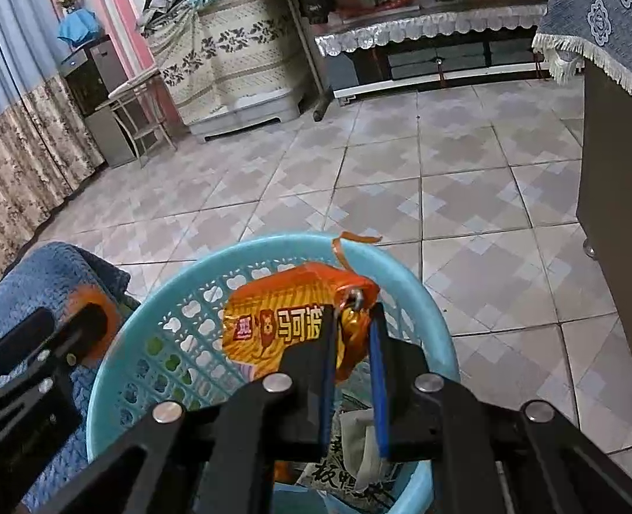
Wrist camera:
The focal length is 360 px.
### how far away is the spot at pixel (96,247) from the camera in this shot
No need to be exact.
Around 5 feet.

### Between the spot at pixel (236,280) and the spot at pixel (86,26), how far is it? No need to be exact.
Around 9 feet.

### Is the spot at pixel (358,205) more than 6.1 feet from where the picture was taken? Return a boolean.
False

### What's the distance between the spot at pixel (358,205) and the spot at pixel (316,47)? No need to be exact.
Around 4 feet.

### Along the viewing direction, how far away is the spot at pixel (185,166)? No need to be exact.
Around 6 feet.

### What distance separates the spot at pixel (84,131) from the camera? No need to be exact.
Around 8 feet.

